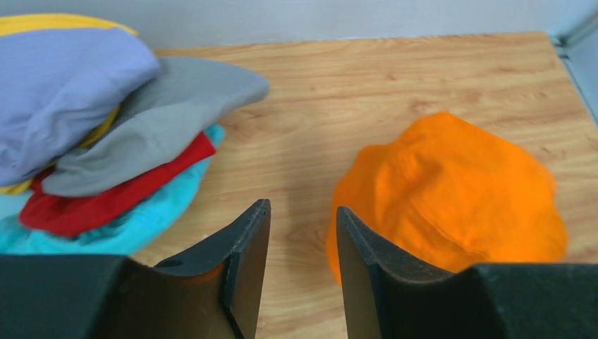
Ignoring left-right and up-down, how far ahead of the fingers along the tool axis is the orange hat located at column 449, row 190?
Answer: 5.4 centimetres
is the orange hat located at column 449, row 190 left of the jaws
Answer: no
